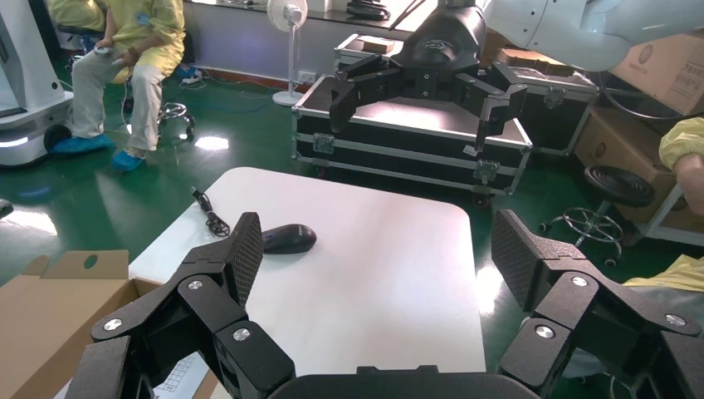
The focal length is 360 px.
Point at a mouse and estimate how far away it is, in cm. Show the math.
Pixel: (288, 238)
Edges: (289, 224), (289, 253)
Span in pixels = 253 − 224 = 29 px
Actual span ≈ 5.4 cm
Distance from the camera = focal length × actual span / span in pixels = 360 × 5.4 / 29 = 67.0 cm
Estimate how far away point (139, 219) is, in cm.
178.8
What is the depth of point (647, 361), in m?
0.093
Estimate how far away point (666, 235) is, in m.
1.819
